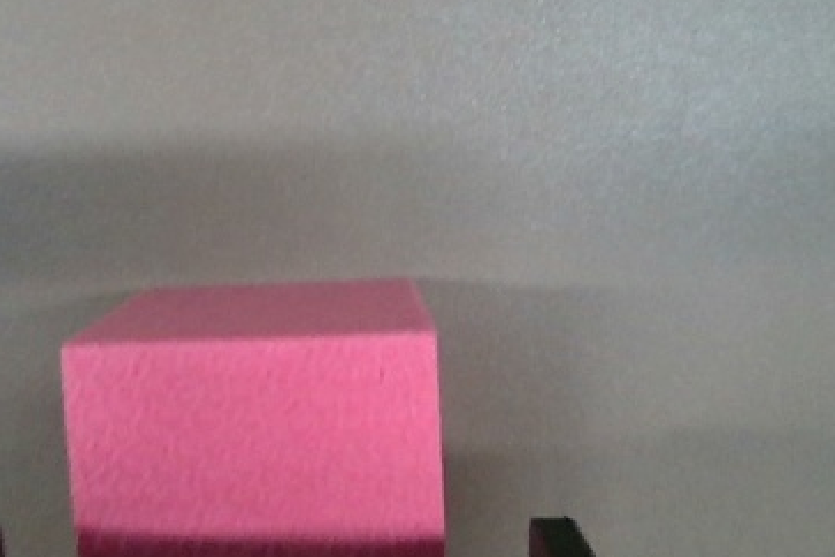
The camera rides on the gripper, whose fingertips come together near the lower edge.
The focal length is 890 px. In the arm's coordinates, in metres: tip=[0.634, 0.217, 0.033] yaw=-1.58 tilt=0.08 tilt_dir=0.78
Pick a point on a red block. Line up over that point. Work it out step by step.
Red block: pixel (254, 447)
Going straight down, the gripper lands at: (271, 532)
Error right in the picture ≈ 0.000 m
Error up in the picture ≈ 0.024 m
Picture right, in the arm's axes = (cos(yaw), sin(yaw)) = (cos(-1.58), sin(-1.58)) = (-0.009, -1.000)
Picture up, in the arm's axes = (-sin(yaw), cos(yaw)) = (1.000, -0.009)
Move = error right · picture right + error up · picture up = 0.000 · (-0.009, -1.000) + 0.024 · (1.000, -0.009) = (0.024, 0.000) m
New position = tip + move = (0.634, 0.217) + (0.024, 0.000) = (0.658, 0.217) m
Length of the move = √(0.024² + 0.000²) = 0.024 m
Already lined up (within 0.02 m)? 0.024 ≥ 0.02, so no
